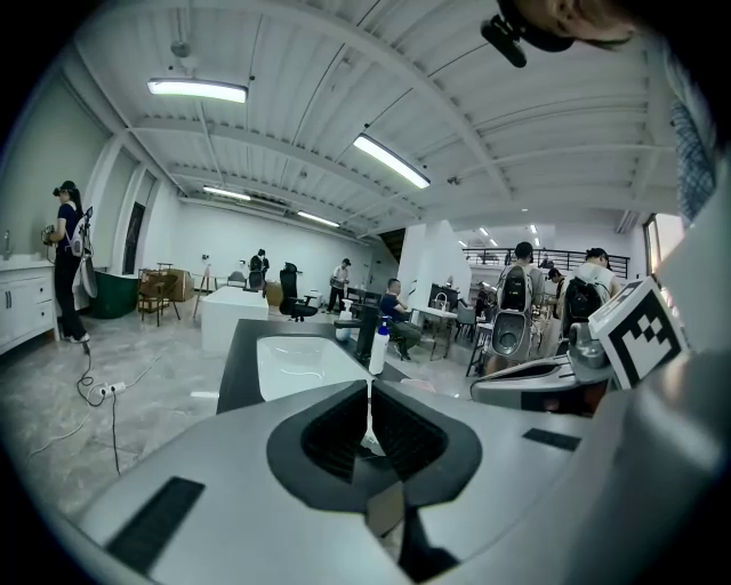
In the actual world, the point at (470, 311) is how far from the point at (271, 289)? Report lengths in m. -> 4.411 metres
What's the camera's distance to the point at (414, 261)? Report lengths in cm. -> 369.7 centimetres
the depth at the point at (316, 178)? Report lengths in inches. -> 116.6 inches
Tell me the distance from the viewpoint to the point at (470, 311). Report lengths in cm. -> 299.0 centimetres
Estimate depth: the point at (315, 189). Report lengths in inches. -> 132.8 inches
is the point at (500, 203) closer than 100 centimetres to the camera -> nope
